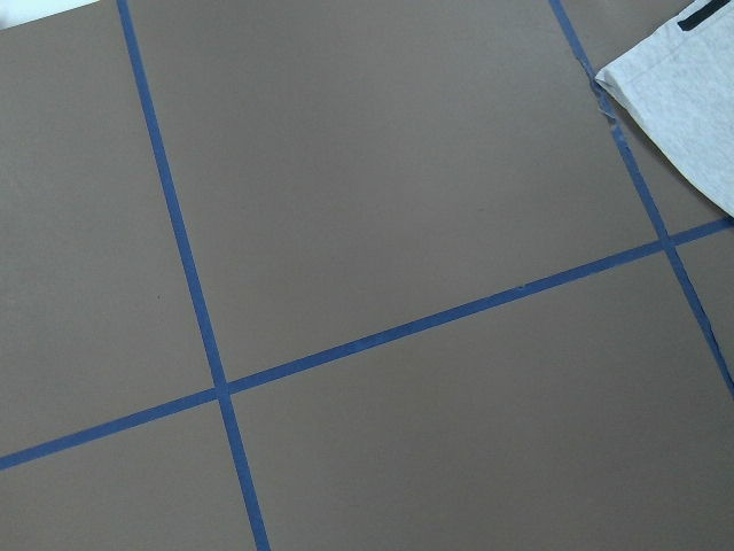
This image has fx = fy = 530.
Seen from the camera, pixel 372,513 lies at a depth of 0.425 metres.
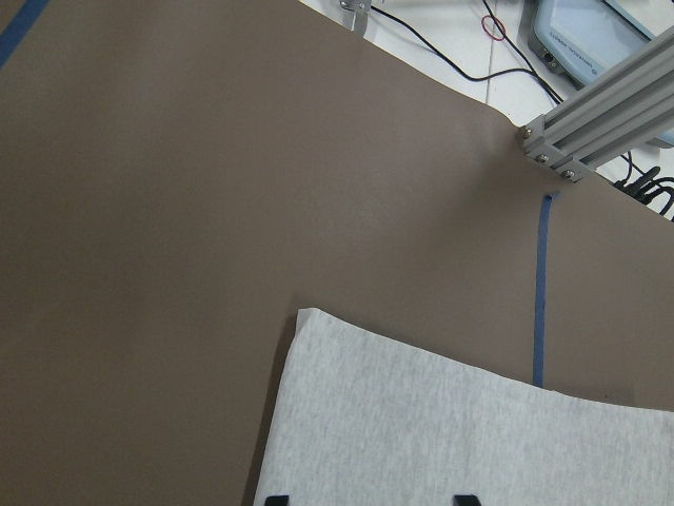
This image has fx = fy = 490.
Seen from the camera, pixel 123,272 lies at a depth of 0.260 metres.
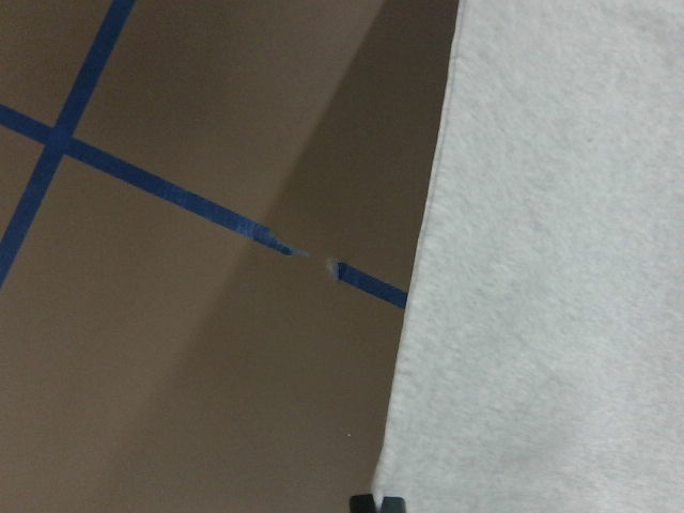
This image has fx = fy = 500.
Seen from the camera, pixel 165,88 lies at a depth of 0.281 metres.
